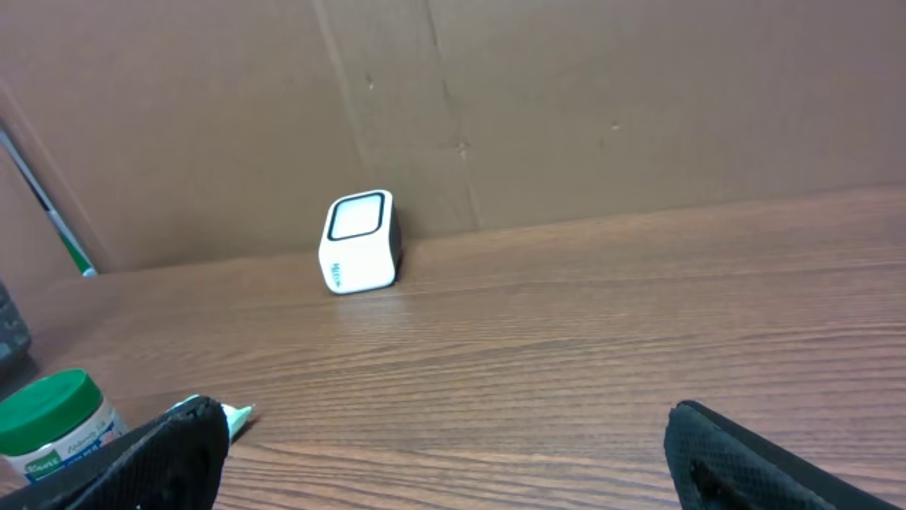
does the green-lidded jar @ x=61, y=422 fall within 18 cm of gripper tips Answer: no
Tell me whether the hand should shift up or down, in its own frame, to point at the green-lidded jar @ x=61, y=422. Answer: down
